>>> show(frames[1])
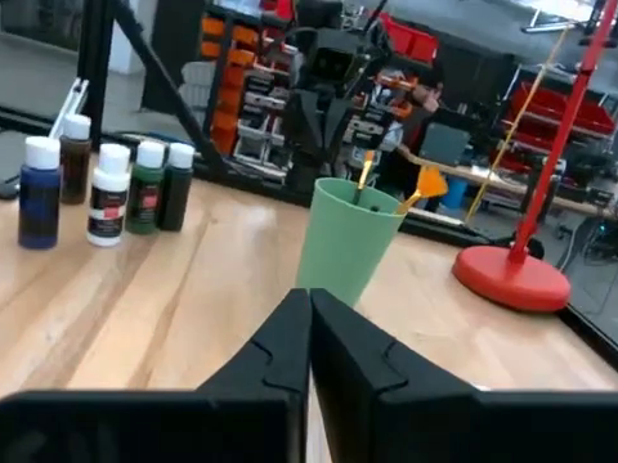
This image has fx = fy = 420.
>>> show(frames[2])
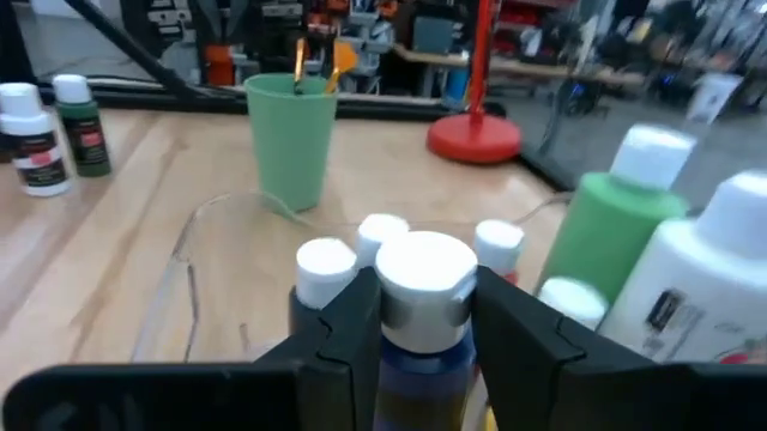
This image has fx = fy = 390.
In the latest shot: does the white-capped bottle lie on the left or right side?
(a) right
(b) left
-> a
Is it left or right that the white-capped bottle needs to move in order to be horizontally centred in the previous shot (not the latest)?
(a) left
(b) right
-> b
